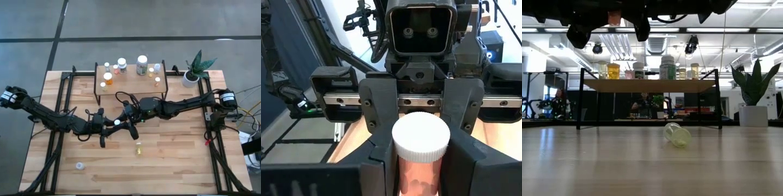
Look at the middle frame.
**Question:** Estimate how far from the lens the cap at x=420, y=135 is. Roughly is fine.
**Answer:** 8 centimetres.

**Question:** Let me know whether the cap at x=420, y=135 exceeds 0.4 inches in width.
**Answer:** Yep.

